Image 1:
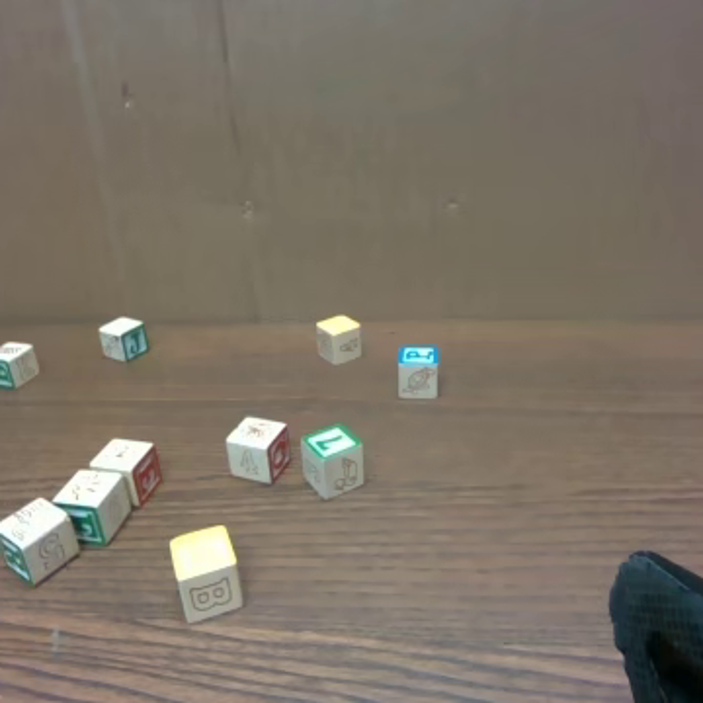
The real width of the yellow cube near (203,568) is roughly 2.9 centimetres.
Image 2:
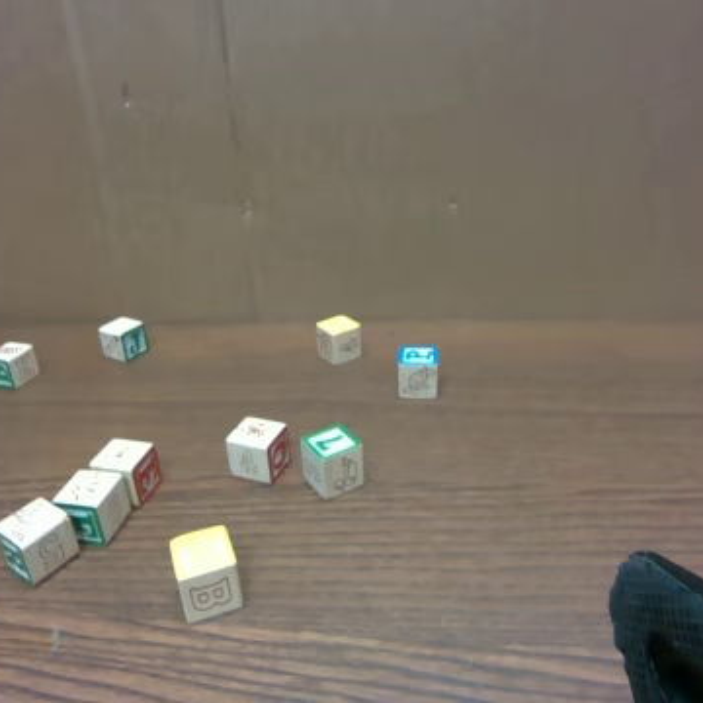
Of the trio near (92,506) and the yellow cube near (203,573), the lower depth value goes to the yellow cube.
